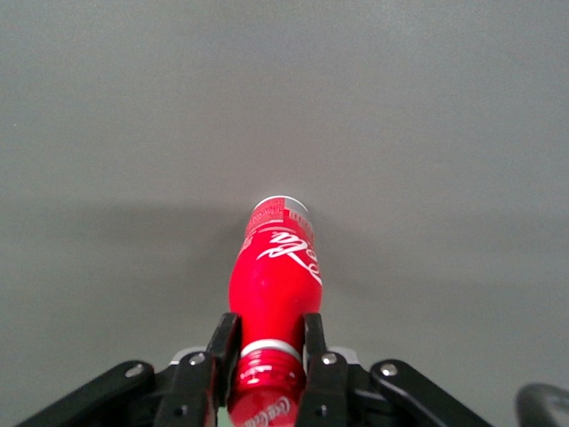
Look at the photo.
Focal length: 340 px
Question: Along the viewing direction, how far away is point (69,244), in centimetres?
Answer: 29.2 centimetres

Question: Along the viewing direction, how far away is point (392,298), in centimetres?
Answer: 31.9 centimetres

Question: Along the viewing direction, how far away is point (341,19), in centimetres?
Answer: 24.6 centimetres

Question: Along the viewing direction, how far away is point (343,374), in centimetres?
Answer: 10.0 centimetres

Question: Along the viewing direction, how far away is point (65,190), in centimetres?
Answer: 27.8 centimetres

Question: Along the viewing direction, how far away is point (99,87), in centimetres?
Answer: 25.5 centimetres

